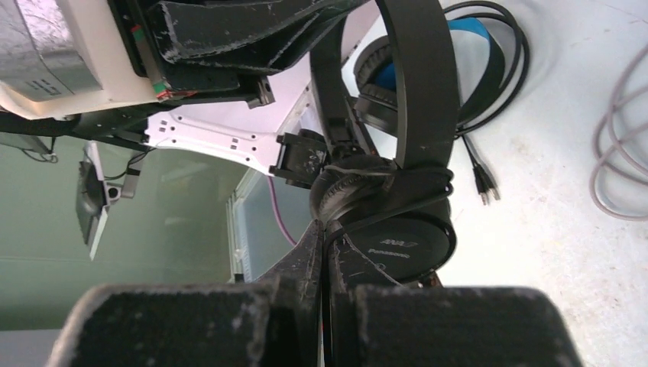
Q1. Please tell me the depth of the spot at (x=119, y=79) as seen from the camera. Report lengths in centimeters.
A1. 12.8

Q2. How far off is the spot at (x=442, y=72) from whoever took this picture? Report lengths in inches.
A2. 4.9

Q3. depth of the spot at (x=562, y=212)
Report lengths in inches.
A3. 12.4

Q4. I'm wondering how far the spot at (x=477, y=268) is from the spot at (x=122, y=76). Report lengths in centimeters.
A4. 37.6

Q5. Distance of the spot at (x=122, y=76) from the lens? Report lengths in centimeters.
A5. 12.9

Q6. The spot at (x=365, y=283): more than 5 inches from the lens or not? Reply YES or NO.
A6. NO.

